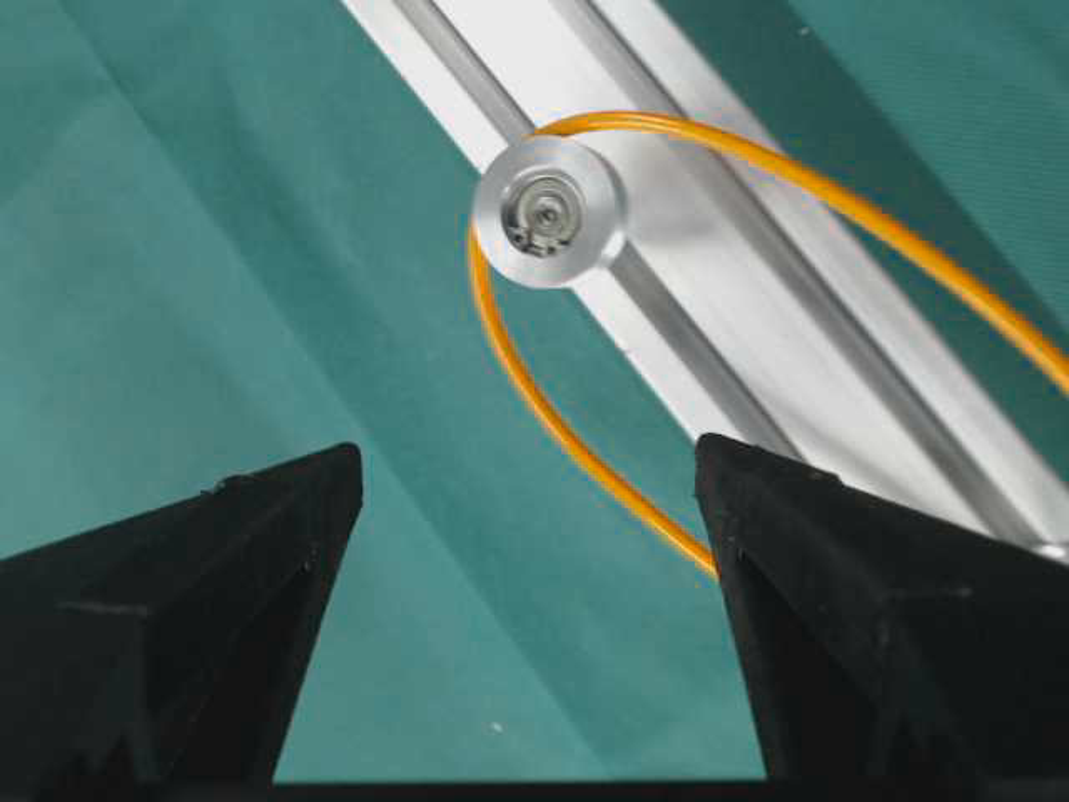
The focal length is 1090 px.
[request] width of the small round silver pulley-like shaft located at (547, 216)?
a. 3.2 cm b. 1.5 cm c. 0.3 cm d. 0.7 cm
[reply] a
